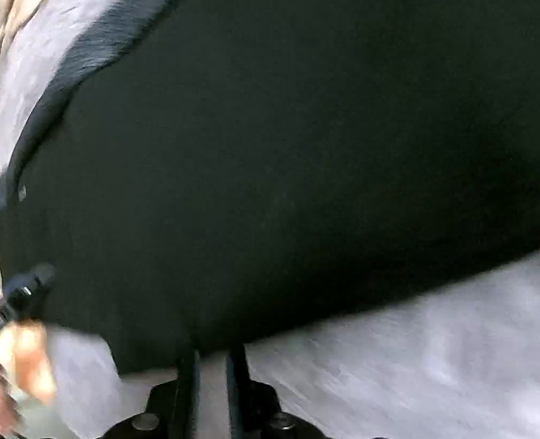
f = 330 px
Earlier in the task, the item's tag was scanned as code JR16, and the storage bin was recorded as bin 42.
If you stretched a string from pixel (319, 356) straight to pixel (271, 158), how long would it be, in inches? No need to be exact. Just the number.
3

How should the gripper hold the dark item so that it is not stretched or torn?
Gently, without pulling hard

If I drew a straight line from pixel (159, 154) to the spot at (325, 151), how long would it be, in inches? No need to be exact. Just the number.
3

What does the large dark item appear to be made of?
Soft fabric

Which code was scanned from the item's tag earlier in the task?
The code scanned from the tag was JR16.

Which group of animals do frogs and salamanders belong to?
Amphibians

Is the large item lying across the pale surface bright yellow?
No, the large item is black or very dark.

